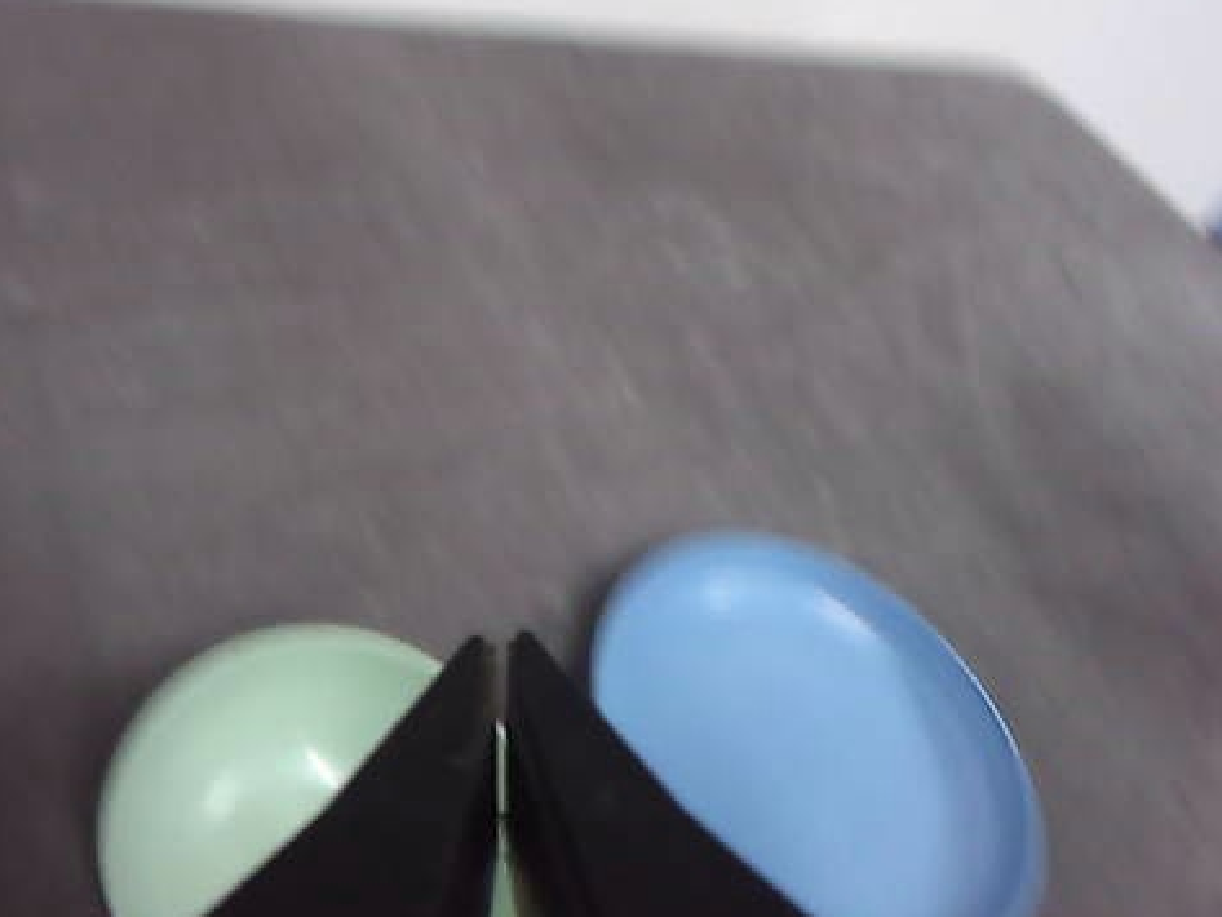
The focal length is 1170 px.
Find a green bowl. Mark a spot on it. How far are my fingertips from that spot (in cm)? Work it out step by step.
Where the fingertips would meet: pixel (511, 670), depth ≈ 12.3 cm
Green bowl: pixel (257, 789), depth ≈ 40.5 cm
Ahead = object depth − fingertip depth = 40.5 − 12.3 = 28.2 cm
Right of the fingertips ≈ -8.5 cm
Down from the fingertips ≈ 10.8 cm
Distance = √(ahead² + right² + down²) = √(28.2² + (-8.5)² + 10.8²) = 31.4 cm
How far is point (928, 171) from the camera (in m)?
0.941
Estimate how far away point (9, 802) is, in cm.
38.9
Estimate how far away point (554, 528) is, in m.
0.547
